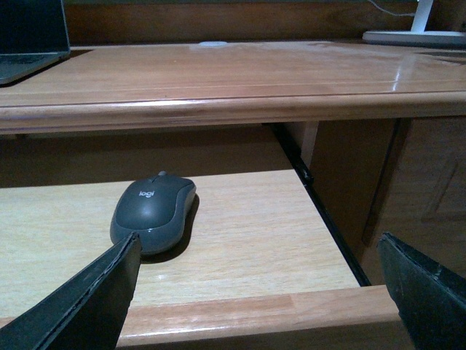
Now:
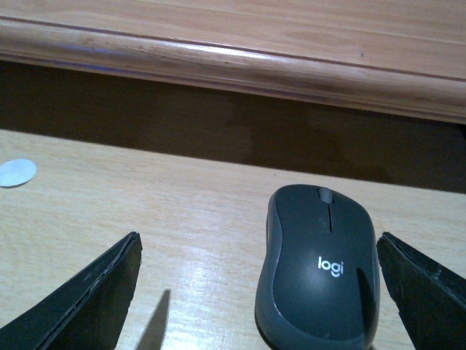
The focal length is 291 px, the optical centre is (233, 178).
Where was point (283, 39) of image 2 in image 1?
[126, 97]
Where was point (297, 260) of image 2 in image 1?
[129, 197]
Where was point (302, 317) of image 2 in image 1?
[128, 219]
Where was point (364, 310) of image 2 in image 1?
[164, 209]
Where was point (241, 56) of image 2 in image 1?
[97, 106]
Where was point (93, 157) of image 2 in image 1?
[14, 194]
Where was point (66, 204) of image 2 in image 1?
out of view
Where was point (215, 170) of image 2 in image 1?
[104, 186]
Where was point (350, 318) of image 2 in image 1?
[155, 213]
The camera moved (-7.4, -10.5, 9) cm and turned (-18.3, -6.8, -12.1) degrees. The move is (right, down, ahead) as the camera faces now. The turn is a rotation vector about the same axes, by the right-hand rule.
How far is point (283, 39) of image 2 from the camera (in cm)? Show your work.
Match in image 1: (126, 97)
Lens distortion: small
Without the rotation = (126, 97) rotated by (18.3, 6.8, 12.1) degrees = (182, -33)
Parallax in x = 182 − 283 = -101 px
Pixels from centre = 182 − 233 = -51 px
Depth = (focal length × move right − pixels from centre × move ahead) ÷ parallax = (291 × (-7.4) − (-51) × 9) ÷ (-101) = (-2153.4 − (-459)) ÷ (-101) = -1694.4 ÷ (-101) = 16.8 cm
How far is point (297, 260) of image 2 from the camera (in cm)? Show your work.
Match in image 1: (129, 197)
Lens distortion: small
Without the rotation = (129, 197) rotated by (18.3, 6.8, 12.1) degrees = (171, 85)
Parallax in y = 85 − 260 = -175 px
Pixels from centre = 85 − 178 = -93 px
Depth = (focal length × move down − pixels from centre × move ahead) ÷ parallax = (291 × (-10.5) − (-93) × 9) ÷ (-175) = (-3055.5 − (-837)) ÷ (-175) = -2218.5 ÷ (-175) = 12.7 cm
